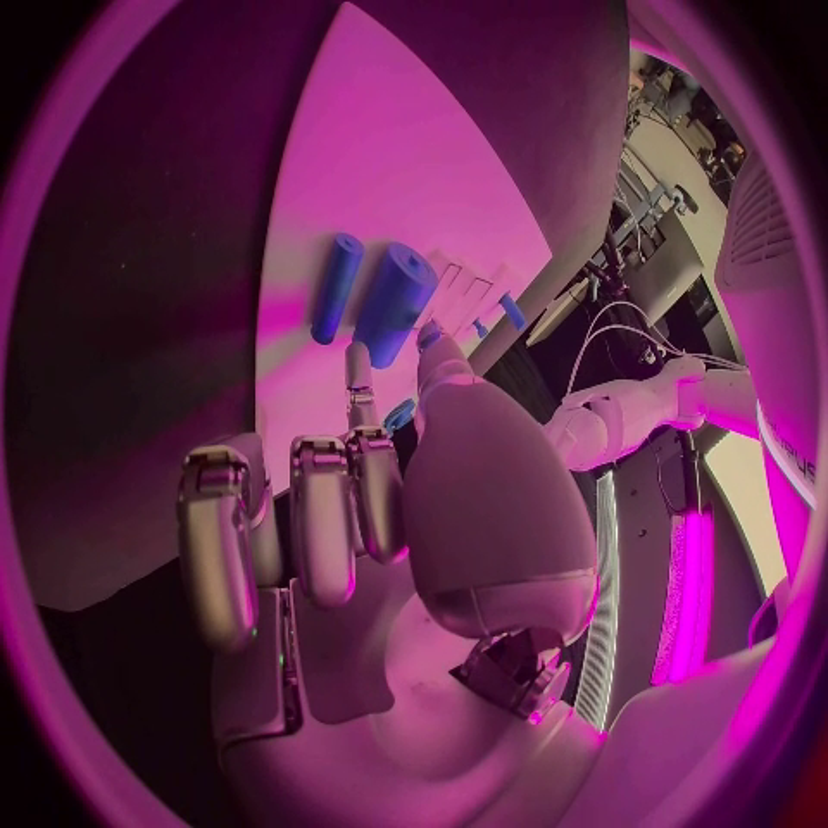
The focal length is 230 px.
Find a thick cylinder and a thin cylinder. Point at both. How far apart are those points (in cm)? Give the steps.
Thick cylinder: pixel (392, 302), depth ≈ 11.8 cm
Thin cylinder: pixel (337, 285), depth ≈ 9.9 cm
Offset across the image ≈ 2.5 cm
Depth offset = 11.8 − 9.9 = 1.9 cm
Distance = √(offset across the image² + depth offset²) = √(2.5² + 1.9²) = 3.1 cm
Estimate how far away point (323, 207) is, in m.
0.08
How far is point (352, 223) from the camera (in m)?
0.09
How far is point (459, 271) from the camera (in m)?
0.16
